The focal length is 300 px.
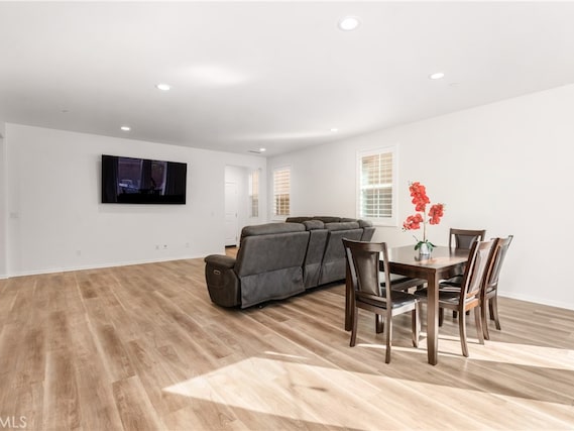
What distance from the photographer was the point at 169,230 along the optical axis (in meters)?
7.03

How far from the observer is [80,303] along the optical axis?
3863 mm

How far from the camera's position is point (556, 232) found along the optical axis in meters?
3.65

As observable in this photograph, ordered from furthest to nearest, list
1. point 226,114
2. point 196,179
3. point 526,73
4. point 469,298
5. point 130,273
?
point 196,179 → point 130,273 → point 226,114 → point 526,73 → point 469,298

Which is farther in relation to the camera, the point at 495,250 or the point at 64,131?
the point at 64,131

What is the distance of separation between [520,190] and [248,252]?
12.0 ft

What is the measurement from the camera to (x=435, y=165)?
189 inches

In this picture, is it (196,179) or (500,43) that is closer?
(500,43)

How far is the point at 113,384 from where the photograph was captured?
210 centimetres

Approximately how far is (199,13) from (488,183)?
418 centimetres

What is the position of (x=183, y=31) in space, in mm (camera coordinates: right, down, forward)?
(-862, -1524, 2482)

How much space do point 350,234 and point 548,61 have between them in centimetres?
288

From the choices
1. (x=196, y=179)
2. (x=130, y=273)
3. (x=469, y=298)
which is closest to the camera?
(x=469, y=298)

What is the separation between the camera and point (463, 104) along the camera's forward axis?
13.8 feet

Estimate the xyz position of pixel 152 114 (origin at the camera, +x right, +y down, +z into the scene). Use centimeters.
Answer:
(-210, -158, 469)

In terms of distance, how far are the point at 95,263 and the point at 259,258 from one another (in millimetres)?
4509

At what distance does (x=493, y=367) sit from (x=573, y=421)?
1.95ft

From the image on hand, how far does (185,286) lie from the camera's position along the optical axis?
4.66 meters

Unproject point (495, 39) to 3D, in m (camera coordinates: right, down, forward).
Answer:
(1.81, -1.52, 2.56)

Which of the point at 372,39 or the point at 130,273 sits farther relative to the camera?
the point at 130,273

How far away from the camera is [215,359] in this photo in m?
2.43

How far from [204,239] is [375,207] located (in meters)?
4.30

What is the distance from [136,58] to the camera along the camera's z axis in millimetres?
2921
